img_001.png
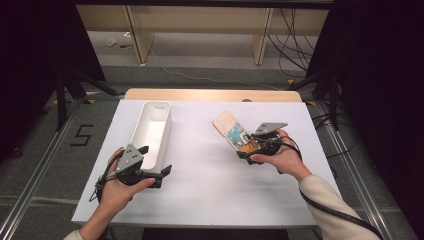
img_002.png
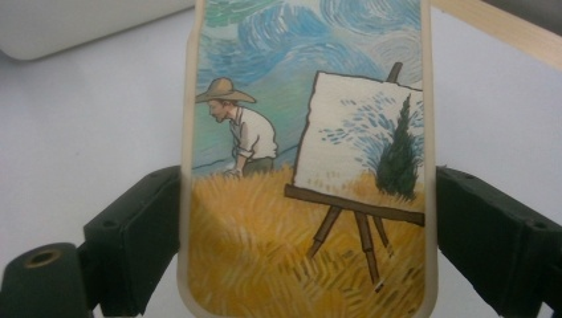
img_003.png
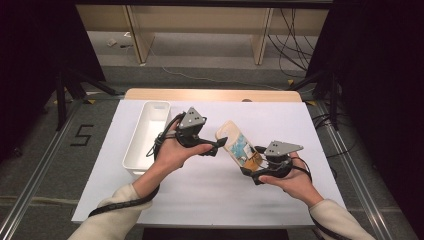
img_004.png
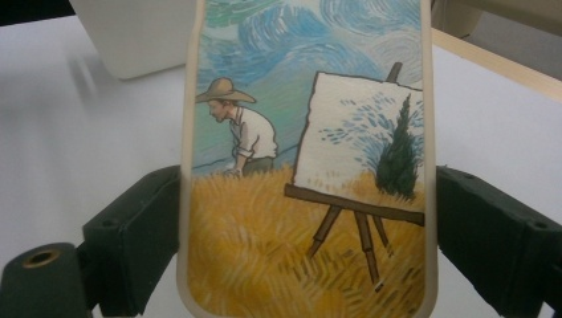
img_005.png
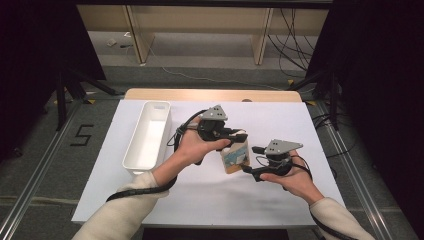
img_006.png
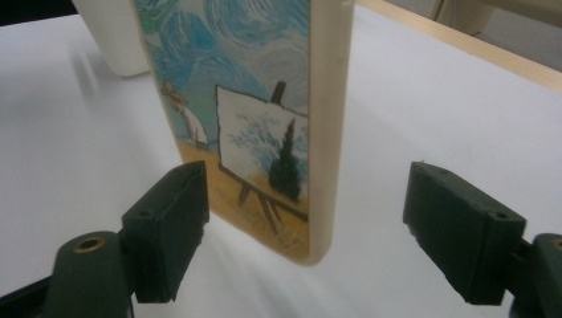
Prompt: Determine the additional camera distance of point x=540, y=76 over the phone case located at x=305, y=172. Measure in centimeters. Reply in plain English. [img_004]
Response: Subtracting the depth of the phone case located at x=305, y=172 from that of point x=540, y=76 gives 29.6 centimetres.

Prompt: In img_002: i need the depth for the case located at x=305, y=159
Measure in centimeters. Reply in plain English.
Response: The distance between the lens and the case located at x=305, y=159 is 7.7 centimetres.

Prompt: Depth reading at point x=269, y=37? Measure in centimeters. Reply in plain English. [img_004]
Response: In camera coordinates, point x=269, y=37 has a depth of 8.1 centimetres.

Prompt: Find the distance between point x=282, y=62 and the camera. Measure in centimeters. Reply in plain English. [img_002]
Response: Along the camera's viewing axis, point x=282, y=62 is 7.9 centimetres out.

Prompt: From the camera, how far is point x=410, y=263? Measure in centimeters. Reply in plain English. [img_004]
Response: The depth of point x=410, y=263 is 7.6 centimetres.

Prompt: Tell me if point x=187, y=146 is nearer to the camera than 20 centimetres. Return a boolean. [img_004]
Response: True

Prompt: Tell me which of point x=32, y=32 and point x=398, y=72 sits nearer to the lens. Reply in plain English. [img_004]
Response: Checking point x=32, y=32 against point x=398, y=72, the one with less depth is point x=398, y=72.

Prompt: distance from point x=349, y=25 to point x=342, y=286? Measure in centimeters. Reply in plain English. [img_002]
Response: A straight line from point x=349, y=25 to point x=342, y=286 would be 7.1 centimetres long.

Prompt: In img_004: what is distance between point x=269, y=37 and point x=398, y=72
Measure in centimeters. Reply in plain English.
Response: Going straight from point x=269, y=37 to point x=398, y=72 covers 3.8 centimetres.

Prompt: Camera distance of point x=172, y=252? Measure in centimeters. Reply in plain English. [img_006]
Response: The z-distance from the camera to point x=172, y=252 is 7.2 centimetres.

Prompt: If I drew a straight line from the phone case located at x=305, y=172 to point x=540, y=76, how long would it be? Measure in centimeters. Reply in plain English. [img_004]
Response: Going straight from the phone case located at x=305, y=172 to point x=540, y=76 covers 45.8 centimetres.

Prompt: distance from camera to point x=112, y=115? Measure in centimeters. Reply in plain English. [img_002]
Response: Along the camera's viewing axis, point x=112, y=115 is 22.2 centimetres out.

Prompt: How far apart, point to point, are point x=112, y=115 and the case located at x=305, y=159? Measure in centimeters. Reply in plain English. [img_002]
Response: The vector from point x=112, y=115 to the case located at x=305, y=159 has a length of 20.3 centimetres.

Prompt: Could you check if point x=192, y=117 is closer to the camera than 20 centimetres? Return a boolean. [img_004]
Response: True

